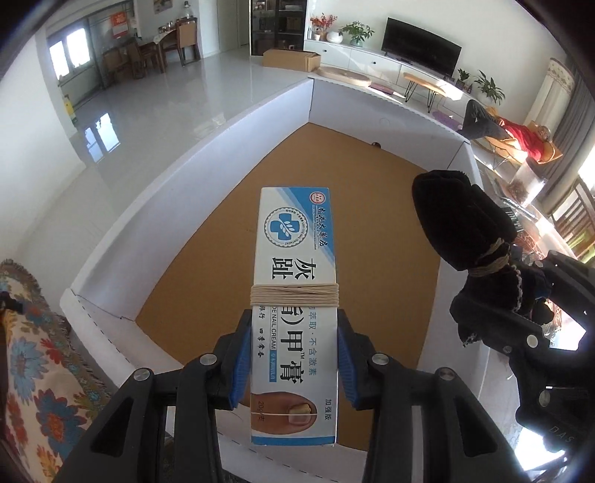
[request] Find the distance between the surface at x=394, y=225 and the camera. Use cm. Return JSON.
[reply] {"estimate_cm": 27.7}
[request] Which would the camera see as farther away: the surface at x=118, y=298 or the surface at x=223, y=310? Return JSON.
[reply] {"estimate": "surface at x=223, y=310"}
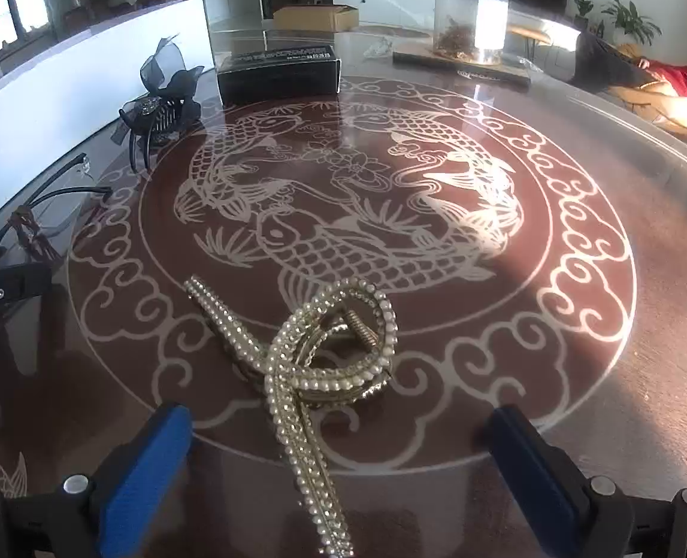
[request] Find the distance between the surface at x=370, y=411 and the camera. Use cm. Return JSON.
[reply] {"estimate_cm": 11.9}
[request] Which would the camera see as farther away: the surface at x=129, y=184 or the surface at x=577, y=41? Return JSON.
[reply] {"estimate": "surface at x=577, y=41"}
